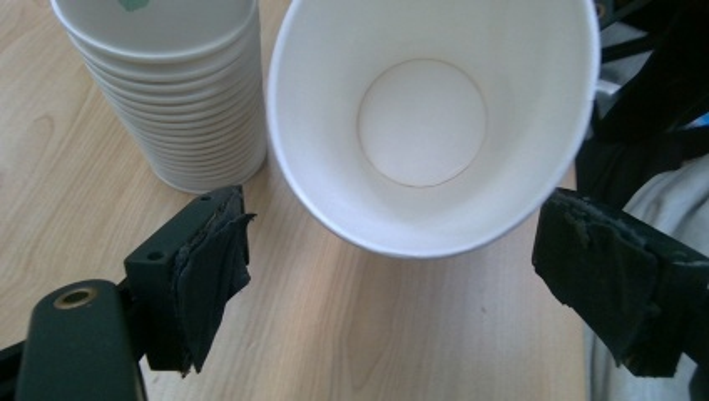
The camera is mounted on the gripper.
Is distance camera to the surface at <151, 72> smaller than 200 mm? Yes
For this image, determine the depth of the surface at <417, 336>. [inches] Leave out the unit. 8
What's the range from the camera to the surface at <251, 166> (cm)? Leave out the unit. 22
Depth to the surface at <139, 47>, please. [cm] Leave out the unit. 12
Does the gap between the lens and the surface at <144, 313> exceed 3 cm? Yes
